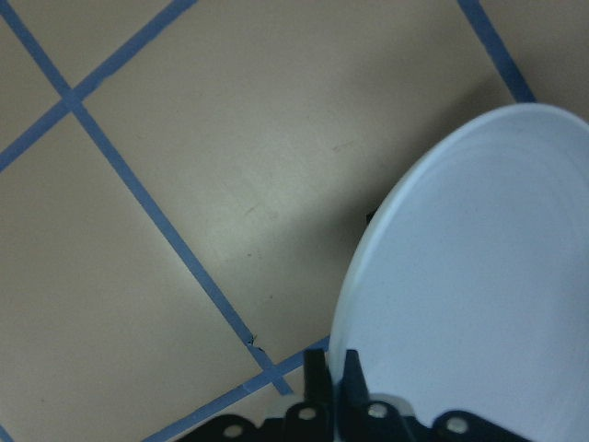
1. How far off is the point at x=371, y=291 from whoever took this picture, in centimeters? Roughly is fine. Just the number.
20
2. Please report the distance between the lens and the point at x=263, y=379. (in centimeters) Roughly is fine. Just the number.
31
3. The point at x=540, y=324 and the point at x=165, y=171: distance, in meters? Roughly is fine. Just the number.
0.25
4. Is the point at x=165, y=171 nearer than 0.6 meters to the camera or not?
yes
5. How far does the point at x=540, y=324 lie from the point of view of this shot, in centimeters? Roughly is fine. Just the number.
24
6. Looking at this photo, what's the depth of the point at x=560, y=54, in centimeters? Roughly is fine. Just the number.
24
